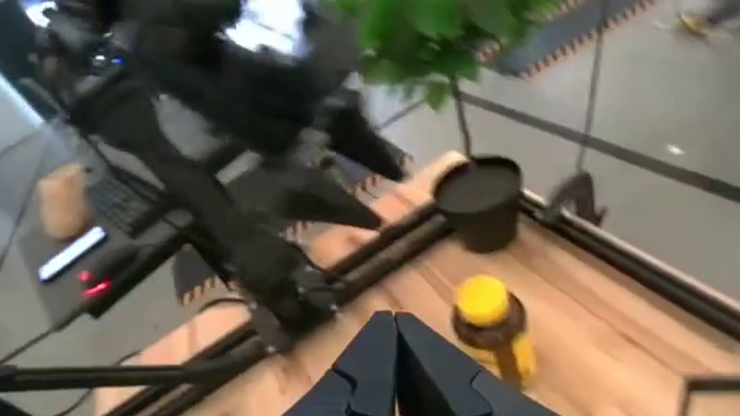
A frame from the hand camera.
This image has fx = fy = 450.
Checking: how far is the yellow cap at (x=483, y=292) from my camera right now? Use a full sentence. In camera coordinates, the yellow cap at (x=483, y=292) has a depth of 42.1 cm.
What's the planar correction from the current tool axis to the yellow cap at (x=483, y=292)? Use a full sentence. In gripper coordinates, pointing the fingers straight at the yellow cap at (x=483, y=292) calls for a shift of 11.0 cm to the right and 12.8 cm down.
